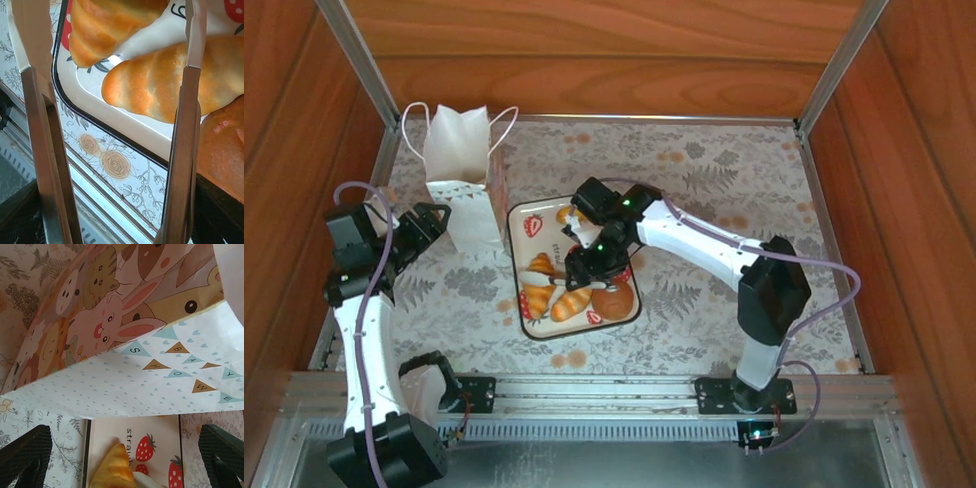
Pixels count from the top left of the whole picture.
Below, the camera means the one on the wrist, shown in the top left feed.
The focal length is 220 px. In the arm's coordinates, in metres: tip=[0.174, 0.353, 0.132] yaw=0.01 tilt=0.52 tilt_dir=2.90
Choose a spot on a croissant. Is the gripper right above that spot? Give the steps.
Croissant: at (113, 9)
Going straight down, the gripper lands at: (118, 184)
Gap right in the picture ≈ -0.042 m
Gap up in the picture ≈ 0.079 m
Picture right, in the arm's axes = (cos(yaw), sin(yaw)) = (cos(0.01), sin(0.01)) = (1.000, 0.010)
Picture up, in the arm's axes = (-sin(yaw), cos(yaw)) = (-0.010, 1.000)
Move = gap right * picture right + gap up * picture up = -0.042 * (1.000, 0.010) + 0.079 * (-0.010, 1.000) = (-0.043, 0.079) m
Target = tip + move = (0.174, 0.353) + (-0.043, 0.079) = (0.131, 0.432) m
Distance to move = sqrt((-0.043)^2 + 0.079^2) = 0.090 m
Lined up (within 0.02 m)? 0.090 >= 0.02, so no
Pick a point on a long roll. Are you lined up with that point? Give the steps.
Long roll: at (153, 81)
Going straight down, the gripper lands at: (118, 184)
Gap right in the picture ≈ -0.015 m (measured in the arm's xy plane; from this camera angle, the point appears right of the landing spot)
Gap up in the picture ≈ 0.029 m
Picture right, in the arm's axes = (cos(yaw), sin(yaw)) = (cos(0.01), sin(0.01)) = (1.000, 0.010)
Picture up, in the arm's axes = (-sin(yaw), cos(yaw)) = (-0.010, 1.000)
Move = gap right * picture right + gap up * picture up = -0.015 * (1.000, 0.010) + 0.029 * (-0.010, 1.000) = (-0.015, 0.029) m
Target = tip + move = (0.174, 0.353) + (-0.015, 0.029) = (0.159, 0.382) m
Distance to move = sqrt((-0.015)^2 + 0.029^2) = 0.033 m
Lined up (within 0.02 m)? 0.033 >= 0.02, so no
